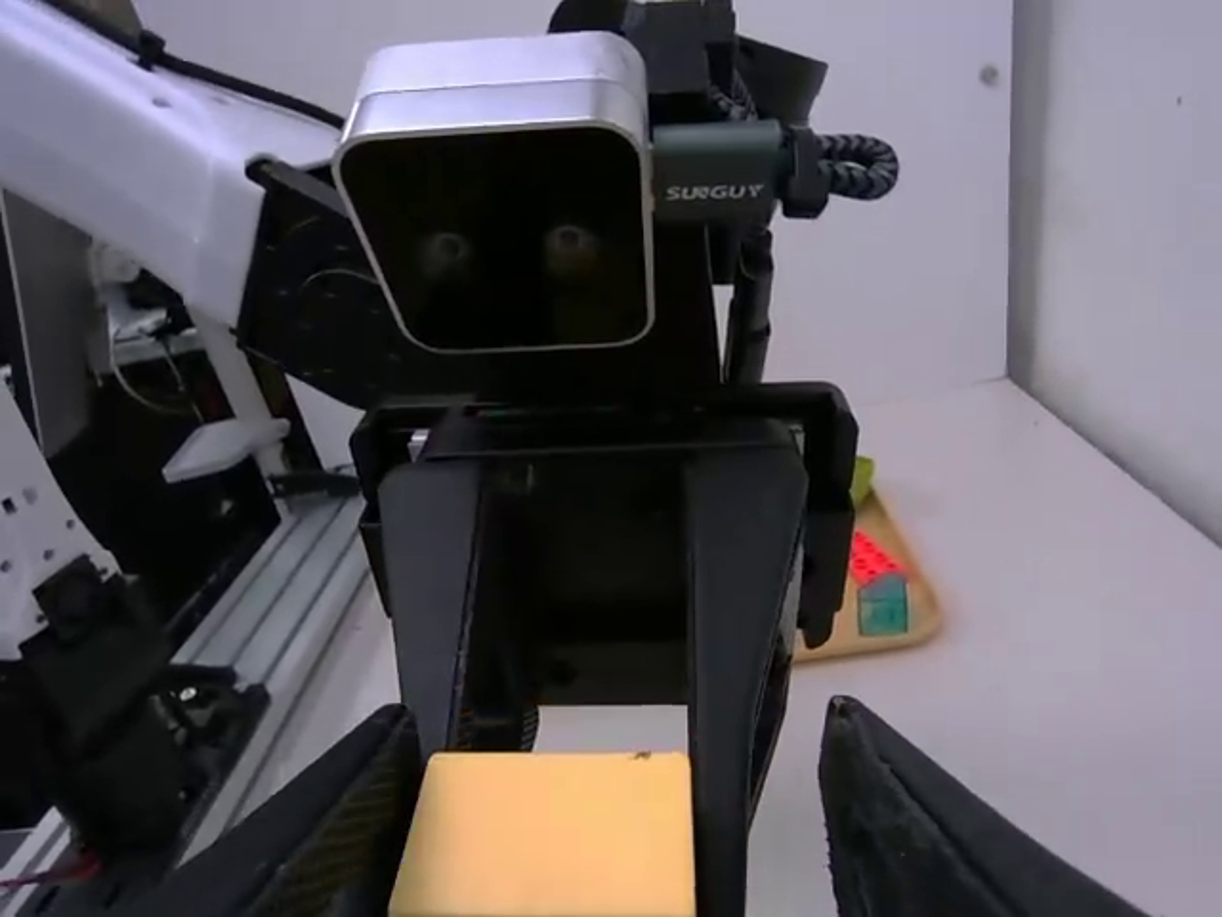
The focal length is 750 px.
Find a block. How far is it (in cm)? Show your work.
Location: (545, 831)
Edges: (409, 833), (692, 833)
Apparent span = 692 - 409 = 283 px
True span ≈ 3.1 cm
Depth = focal length * true span / apparent span = 750 * 3.1 / 283 = 8.2 cm
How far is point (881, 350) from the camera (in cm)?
81.3
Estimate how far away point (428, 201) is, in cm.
10.5
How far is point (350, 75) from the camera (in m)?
0.689
